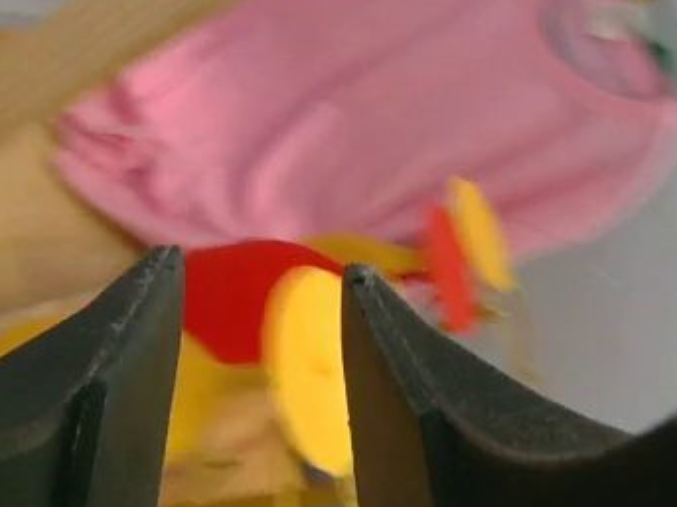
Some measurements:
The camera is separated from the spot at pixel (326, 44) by 77.4 centimetres.
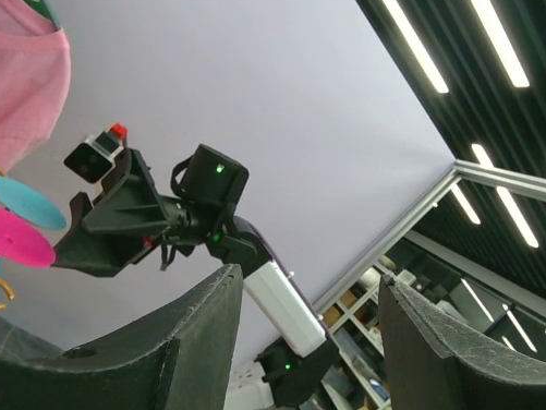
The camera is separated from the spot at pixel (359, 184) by 96.1 centimetres.
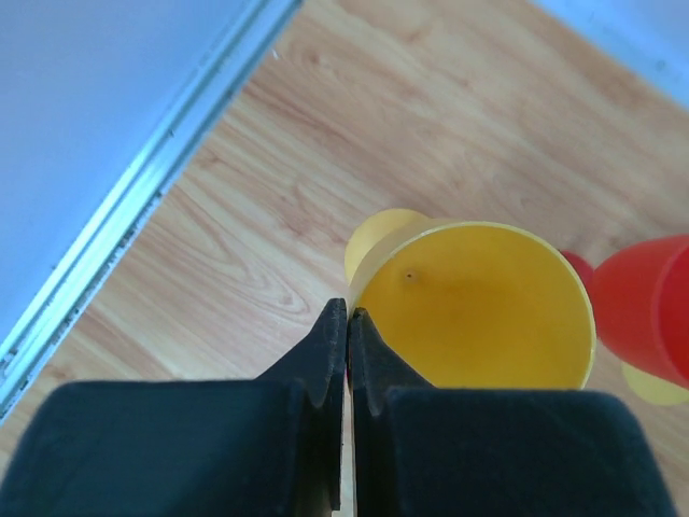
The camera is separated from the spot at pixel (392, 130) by 36.0 centimetres.
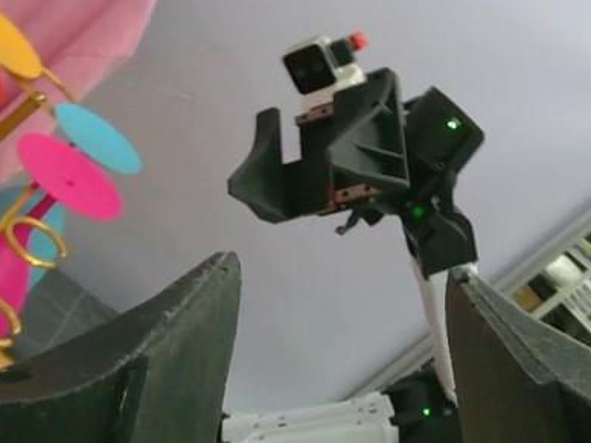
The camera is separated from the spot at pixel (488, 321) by 10.1 centimetres.
